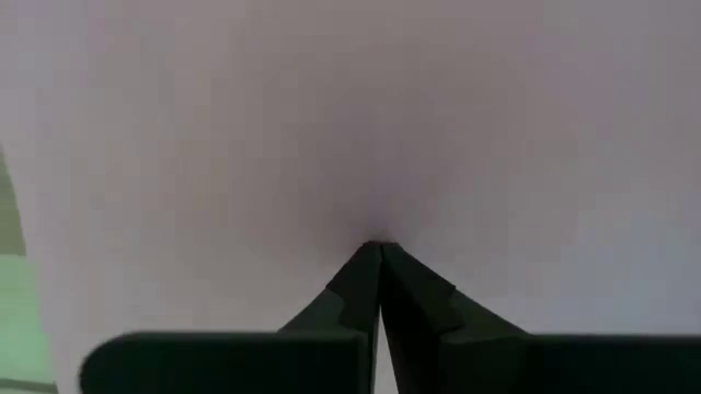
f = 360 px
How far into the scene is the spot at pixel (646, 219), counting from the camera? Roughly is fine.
108 mm

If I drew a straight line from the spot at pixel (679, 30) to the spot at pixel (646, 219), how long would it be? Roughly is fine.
53 mm

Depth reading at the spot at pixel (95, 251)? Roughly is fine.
112 mm

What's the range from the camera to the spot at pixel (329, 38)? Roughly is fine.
92 mm

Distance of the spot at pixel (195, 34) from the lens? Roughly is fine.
92 mm

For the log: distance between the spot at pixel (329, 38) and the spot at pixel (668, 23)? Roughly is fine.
87 mm

